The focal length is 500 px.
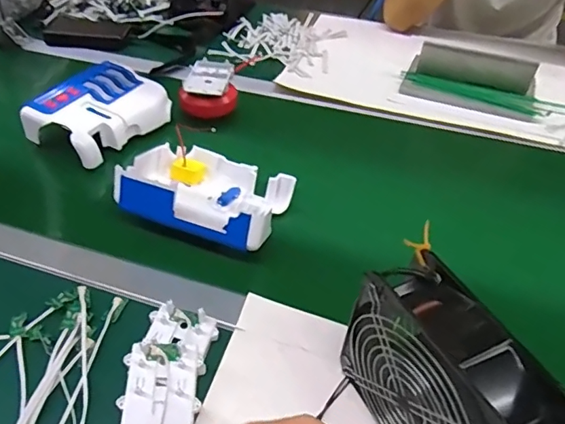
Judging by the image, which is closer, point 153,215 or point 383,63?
point 153,215

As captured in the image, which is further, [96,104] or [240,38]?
[240,38]

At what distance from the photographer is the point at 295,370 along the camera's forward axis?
0.470m

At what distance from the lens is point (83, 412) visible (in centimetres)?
41.3

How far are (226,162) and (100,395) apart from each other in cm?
32.7

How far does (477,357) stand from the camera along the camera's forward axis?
0.328 m

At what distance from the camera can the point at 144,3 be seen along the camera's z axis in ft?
3.228

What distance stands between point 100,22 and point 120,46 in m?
0.083

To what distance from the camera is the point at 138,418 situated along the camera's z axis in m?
0.405

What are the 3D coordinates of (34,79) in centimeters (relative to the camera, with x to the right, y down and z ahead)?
(-49.8, -26.8, 96.3)

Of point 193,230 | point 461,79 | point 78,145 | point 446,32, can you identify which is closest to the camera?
point 193,230

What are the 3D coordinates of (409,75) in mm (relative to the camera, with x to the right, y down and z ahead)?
(205, -224, 859)

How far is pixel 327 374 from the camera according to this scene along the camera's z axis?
0.468m

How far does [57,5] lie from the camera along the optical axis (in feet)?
3.216

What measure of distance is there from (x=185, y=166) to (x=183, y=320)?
0.221m

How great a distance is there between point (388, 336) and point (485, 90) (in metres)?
0.610

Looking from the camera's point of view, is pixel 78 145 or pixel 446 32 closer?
pixel 78 145

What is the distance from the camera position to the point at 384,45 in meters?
0.977

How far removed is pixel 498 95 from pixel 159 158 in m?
0.554

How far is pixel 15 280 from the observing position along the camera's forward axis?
0.500m

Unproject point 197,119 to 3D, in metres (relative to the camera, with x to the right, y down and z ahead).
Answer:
(-0.127, -0.136, 0.735)

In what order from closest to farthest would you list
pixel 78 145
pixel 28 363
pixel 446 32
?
pixel 28 363 < pixel 78 145 < pixel 446 32

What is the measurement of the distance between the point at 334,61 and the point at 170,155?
1.337 feet
